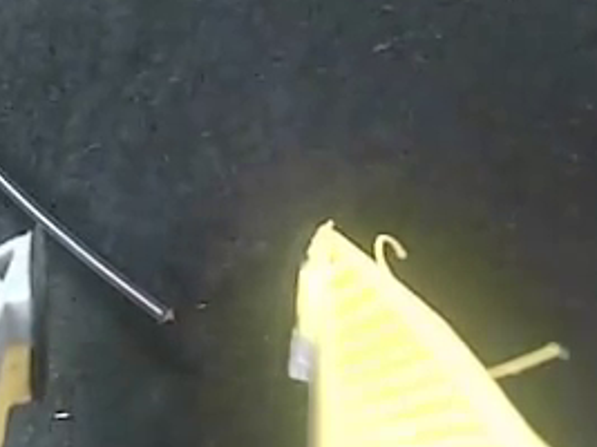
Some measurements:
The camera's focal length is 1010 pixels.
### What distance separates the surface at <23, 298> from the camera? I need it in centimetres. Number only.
11.6

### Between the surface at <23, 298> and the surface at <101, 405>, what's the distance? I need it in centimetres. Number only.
4.9

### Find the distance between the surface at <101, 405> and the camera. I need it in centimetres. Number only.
16.1

